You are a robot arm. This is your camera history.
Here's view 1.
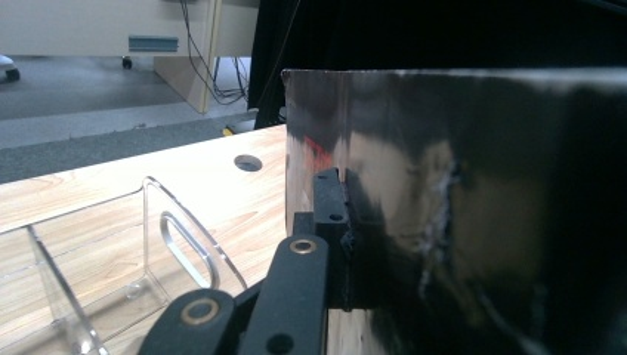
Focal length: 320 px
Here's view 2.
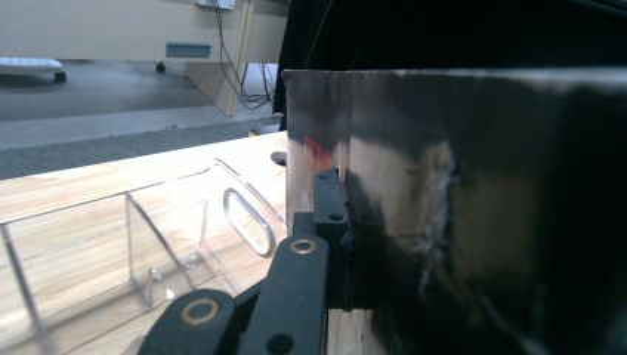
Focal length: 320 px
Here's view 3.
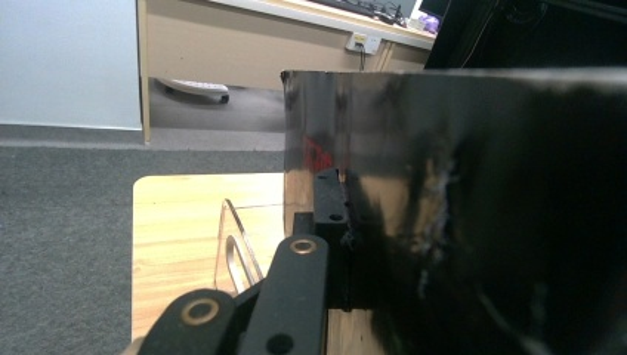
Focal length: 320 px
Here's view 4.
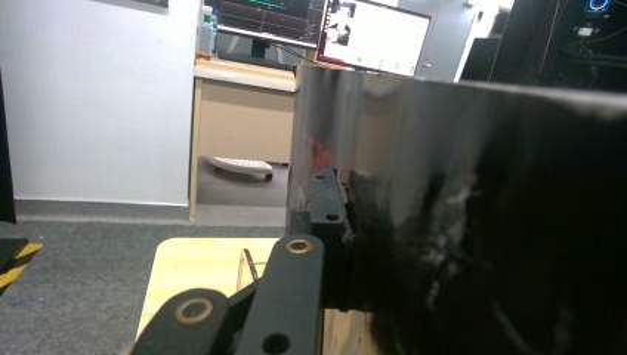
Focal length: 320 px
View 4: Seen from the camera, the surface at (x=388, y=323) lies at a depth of 0.07 meters.
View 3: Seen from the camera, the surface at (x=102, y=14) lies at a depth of 1.19 meters.
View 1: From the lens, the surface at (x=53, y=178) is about 0.41 meters away.
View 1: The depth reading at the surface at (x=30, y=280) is 0.31 meters.
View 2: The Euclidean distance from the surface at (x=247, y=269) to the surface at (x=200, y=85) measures 1.89 meters.
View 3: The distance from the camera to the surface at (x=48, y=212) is 1.11 meters.
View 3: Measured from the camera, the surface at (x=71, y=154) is 1.36 meters away.
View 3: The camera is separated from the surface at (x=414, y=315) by 0.07 meters.
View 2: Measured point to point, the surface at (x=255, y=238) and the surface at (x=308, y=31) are 1.45 meters apart.
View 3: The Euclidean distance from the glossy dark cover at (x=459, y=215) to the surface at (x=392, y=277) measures 0.03 meters.
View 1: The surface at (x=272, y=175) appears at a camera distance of 0.56 meters.
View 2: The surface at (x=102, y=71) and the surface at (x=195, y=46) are 0.75 meters apart.
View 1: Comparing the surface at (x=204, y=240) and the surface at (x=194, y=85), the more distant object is the surface at (x=194, y=85).
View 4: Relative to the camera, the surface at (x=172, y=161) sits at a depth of 1.46 meters.
